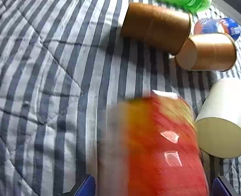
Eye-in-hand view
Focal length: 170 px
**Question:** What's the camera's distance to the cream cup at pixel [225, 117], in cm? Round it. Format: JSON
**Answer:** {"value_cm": 15}

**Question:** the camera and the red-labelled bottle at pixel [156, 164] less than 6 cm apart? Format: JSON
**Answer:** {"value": false}

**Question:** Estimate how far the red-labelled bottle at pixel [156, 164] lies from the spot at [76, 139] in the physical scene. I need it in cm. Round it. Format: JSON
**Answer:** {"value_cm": 10}

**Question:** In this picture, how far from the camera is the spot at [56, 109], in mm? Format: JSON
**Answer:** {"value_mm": 172}

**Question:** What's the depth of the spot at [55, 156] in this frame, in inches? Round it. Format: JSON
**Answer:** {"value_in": 6}

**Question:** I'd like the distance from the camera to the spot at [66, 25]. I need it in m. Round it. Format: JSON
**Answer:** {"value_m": 0.23}

